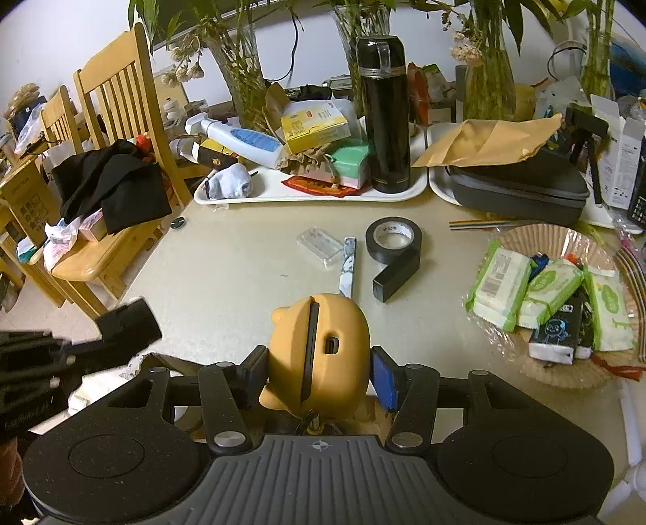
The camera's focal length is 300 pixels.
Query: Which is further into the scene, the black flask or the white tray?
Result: white tray
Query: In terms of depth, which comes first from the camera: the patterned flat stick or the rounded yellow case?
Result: rounded yellow case
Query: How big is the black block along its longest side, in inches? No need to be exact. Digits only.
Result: 3
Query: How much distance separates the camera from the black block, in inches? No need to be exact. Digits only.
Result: 12
